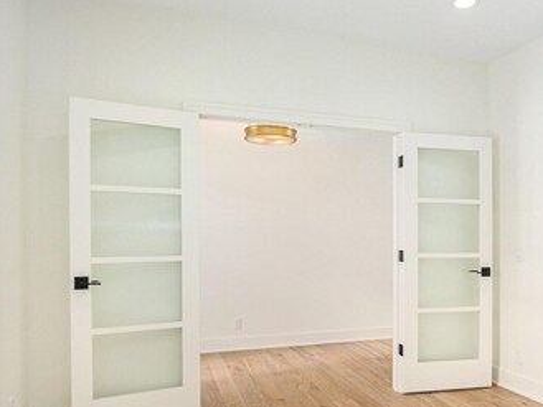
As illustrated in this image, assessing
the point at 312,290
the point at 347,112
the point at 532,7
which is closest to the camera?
the point at 532,7

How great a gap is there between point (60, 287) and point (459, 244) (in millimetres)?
3043

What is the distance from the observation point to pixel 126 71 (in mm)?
3564

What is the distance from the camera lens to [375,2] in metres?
3.27

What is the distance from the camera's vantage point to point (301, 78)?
379 cm

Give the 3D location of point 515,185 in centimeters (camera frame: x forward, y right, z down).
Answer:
(371, 205, -16)

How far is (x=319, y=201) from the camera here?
6.02 m

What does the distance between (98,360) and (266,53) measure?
8.10 feet

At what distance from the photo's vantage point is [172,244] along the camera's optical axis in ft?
11.3

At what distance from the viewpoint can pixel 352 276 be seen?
5.99 metres

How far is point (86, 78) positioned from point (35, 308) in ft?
5.09

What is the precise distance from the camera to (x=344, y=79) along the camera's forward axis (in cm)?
386

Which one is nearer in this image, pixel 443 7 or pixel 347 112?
pixel 443 7

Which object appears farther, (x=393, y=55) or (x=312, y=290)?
(x=312, y=290)

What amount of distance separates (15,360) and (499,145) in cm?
386

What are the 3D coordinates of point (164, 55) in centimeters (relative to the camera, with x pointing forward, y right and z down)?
(363, -71, -103)

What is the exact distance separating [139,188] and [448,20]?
248cm

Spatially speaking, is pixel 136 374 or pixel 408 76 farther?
pixel 408 76

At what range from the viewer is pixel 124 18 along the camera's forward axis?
11.8 feet

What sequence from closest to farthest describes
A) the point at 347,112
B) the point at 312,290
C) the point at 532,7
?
the point at 532,7 → the point at 347,112 → the point at 312,290

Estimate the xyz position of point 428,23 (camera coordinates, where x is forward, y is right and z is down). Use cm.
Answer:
(350, 118, -133)

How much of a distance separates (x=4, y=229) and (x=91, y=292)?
0.63 m

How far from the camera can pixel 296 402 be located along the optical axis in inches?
142
